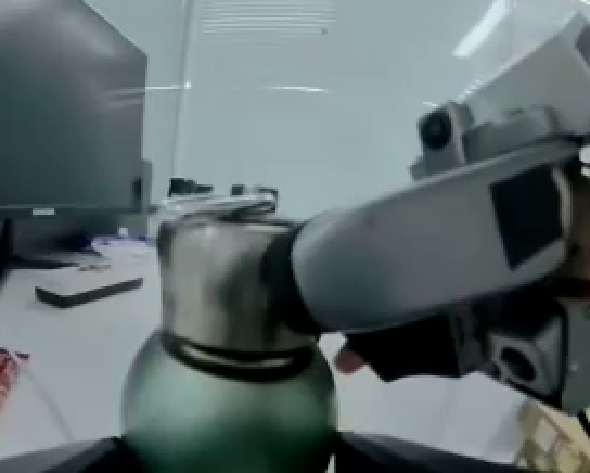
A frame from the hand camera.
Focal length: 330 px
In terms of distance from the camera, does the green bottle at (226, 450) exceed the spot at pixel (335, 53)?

No.

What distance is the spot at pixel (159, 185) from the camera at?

That's 106.8cm.

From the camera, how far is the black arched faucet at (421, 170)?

This image doesn't seem to have a black arched faucet in it.

